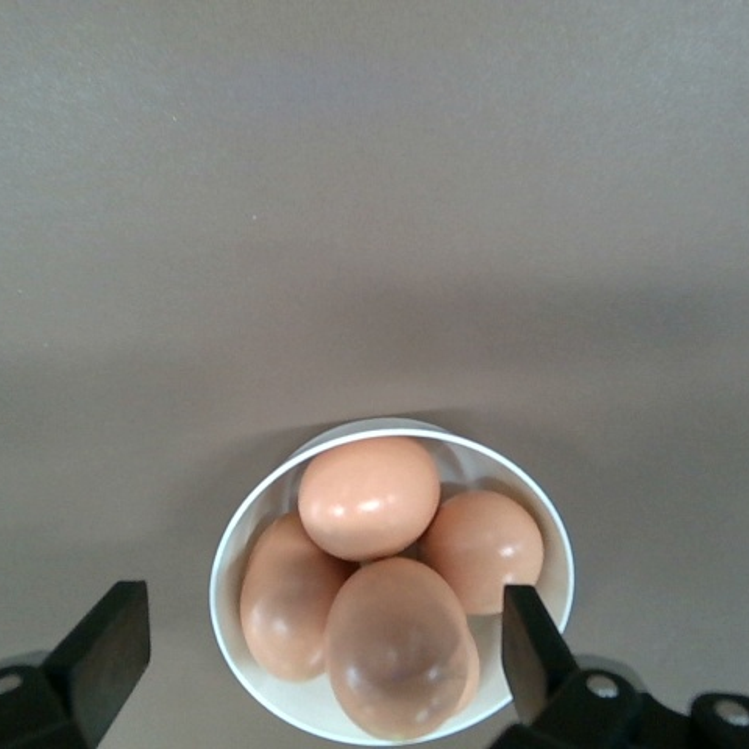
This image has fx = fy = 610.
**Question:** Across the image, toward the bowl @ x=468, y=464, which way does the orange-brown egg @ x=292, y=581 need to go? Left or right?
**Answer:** right

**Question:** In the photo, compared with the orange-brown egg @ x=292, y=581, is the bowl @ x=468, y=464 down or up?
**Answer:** up

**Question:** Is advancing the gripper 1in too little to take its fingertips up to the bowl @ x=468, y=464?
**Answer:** Yes.

